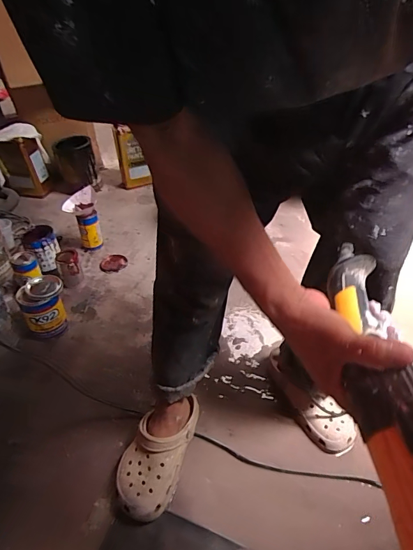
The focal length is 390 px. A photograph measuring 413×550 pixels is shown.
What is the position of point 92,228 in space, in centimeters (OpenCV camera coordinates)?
(-39.5, -16.0, 134.6)

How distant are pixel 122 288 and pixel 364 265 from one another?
919mm

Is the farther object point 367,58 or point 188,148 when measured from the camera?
point 188,148

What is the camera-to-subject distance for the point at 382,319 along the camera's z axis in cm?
37.5

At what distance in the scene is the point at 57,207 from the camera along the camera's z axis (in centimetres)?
161.5

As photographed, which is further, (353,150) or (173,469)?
(173,469)

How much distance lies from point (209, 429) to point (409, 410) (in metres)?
0.60

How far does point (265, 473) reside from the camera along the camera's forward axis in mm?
789

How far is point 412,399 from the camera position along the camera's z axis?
300 mm

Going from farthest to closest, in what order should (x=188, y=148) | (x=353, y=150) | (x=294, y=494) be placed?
(x=294, y=494) → (x=353, y=150) → (x=188, y=148)

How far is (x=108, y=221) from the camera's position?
151.1 cm

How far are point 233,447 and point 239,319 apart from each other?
364 mm

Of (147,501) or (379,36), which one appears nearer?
(379,36)

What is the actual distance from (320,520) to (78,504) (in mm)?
466

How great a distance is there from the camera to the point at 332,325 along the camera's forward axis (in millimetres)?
349

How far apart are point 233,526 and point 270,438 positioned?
0.629 ft

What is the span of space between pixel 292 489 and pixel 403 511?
55.3 centimetres

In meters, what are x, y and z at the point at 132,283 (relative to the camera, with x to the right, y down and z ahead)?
(-0.235, 0.028, 1.228)

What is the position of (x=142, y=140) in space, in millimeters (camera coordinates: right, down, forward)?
(-66, -139, 407)

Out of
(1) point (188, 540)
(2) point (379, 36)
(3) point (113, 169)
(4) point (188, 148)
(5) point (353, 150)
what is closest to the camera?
(2) point (379, 36)

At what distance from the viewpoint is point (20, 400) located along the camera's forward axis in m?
0.97

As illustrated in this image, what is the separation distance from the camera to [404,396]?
0.30m

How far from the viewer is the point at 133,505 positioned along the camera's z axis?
2.225 ft
